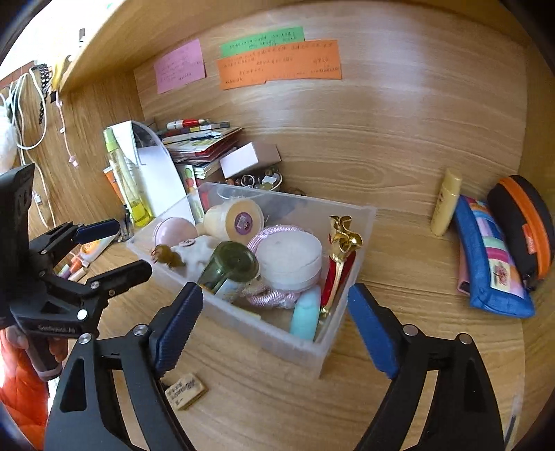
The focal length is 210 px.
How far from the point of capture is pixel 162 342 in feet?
0.207

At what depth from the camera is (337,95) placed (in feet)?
0.848

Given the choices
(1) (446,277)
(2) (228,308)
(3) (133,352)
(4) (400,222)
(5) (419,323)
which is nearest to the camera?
(3) (133,352)

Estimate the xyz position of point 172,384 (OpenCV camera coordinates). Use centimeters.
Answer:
(-10.2, 15.5, 15.6)

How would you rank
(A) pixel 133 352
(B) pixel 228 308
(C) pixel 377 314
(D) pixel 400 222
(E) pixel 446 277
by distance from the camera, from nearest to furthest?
(A) pixel 133 352, (C) pixel 377 314, (B) pixel 228 308, (E) pixel 446 277, (D) pixel 400 222

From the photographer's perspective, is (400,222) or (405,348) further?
(400,222)

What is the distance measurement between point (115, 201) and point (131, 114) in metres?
0.219

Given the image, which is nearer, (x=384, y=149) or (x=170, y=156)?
(x=384, y=149)

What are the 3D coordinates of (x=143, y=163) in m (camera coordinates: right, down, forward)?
(-0.250, -0.128, 0.340)

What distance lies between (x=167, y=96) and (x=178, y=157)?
0.667 feet

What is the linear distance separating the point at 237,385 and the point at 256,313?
0.273 ft

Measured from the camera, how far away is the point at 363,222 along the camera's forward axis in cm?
22.4

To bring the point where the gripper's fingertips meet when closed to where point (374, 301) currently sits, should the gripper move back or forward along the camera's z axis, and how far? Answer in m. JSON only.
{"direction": "back", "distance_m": 0.039}

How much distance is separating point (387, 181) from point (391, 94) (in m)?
0.140

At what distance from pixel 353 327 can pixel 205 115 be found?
430 millimetres

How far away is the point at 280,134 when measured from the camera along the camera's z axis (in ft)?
1.105

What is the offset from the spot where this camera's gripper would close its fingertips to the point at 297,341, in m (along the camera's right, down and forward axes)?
(0.013, 0.032, -0.010)

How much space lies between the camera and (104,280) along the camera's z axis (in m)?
0.111

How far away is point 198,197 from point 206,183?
0.027 m

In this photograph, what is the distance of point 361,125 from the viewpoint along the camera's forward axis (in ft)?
0.892

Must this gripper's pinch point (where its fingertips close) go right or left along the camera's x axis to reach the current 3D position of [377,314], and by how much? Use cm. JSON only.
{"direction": "right", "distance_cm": 4.4}

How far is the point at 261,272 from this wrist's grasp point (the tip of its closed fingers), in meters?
0.082

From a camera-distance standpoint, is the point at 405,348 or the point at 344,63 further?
the point at 344,63

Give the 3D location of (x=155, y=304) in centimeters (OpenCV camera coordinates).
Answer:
(-15.6, 9.8, 23.9)

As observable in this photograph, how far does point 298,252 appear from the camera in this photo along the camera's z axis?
0.205 meters

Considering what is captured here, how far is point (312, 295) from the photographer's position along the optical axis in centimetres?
20.7

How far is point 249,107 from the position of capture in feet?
1.067
